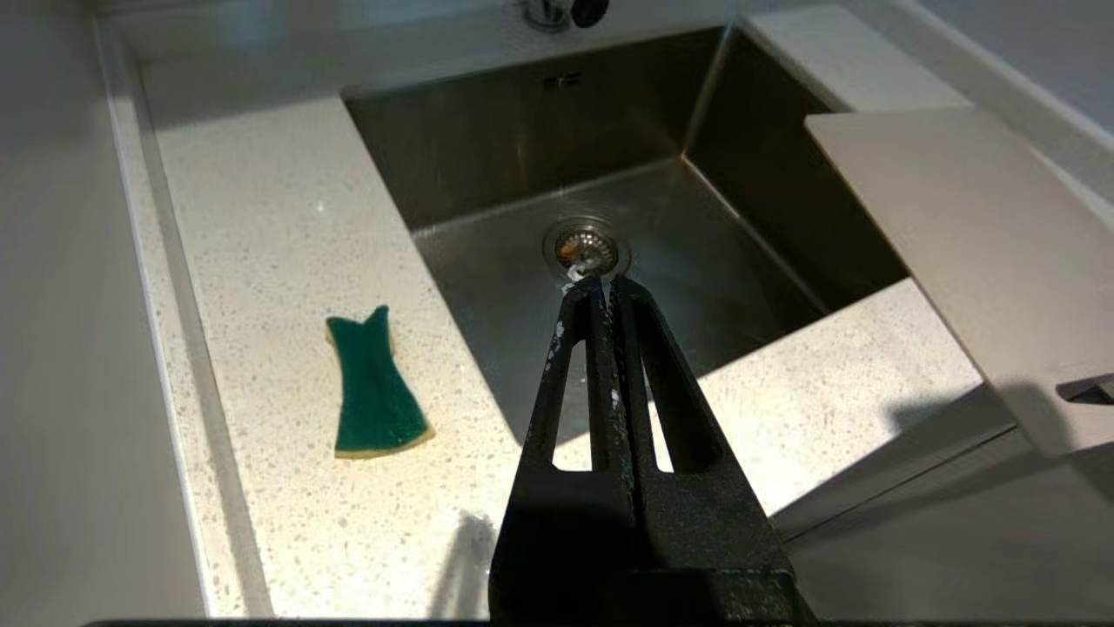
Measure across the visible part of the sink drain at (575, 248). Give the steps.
Actual size ≈ 11.4 cm
Edge pixels: (543, 248), (627, 248)
Size in the image = 627 - 543 = 84 px
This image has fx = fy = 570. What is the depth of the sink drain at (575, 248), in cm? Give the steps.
Distance from the camera = focal length × actual size / size in the image = 570 × 11.4 / 84 = 77.4 cm
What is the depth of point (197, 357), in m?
0.322
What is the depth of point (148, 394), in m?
0.279
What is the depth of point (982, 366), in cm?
45.4
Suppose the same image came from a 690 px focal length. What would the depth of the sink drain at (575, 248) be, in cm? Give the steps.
Distance from the camera = focal length × actual size / size in the image = 690 × 11.4 / 84 = 93.6 cm
